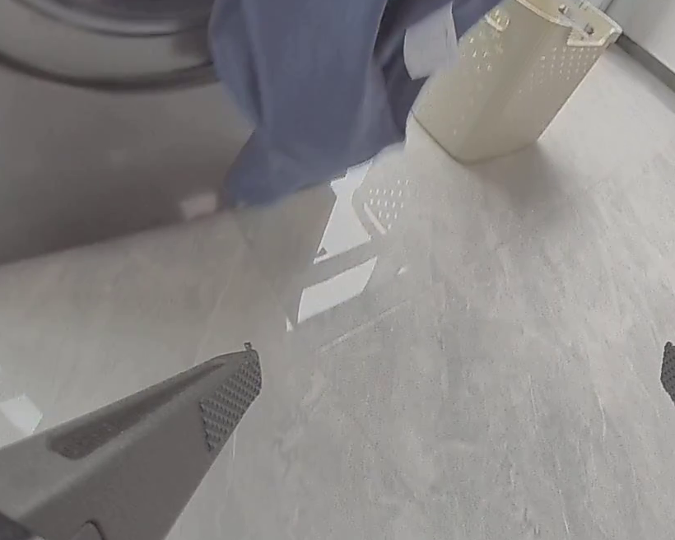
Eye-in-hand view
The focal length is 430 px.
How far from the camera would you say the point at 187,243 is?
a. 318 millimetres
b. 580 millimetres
b.
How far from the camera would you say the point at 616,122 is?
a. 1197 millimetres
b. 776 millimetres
a.
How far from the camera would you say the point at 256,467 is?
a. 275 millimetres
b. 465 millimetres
b.
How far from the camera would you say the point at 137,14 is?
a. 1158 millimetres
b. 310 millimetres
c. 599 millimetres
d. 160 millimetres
b.
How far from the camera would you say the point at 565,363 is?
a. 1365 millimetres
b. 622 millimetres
b.
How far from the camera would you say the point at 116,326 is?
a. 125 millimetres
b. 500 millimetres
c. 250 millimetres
b.
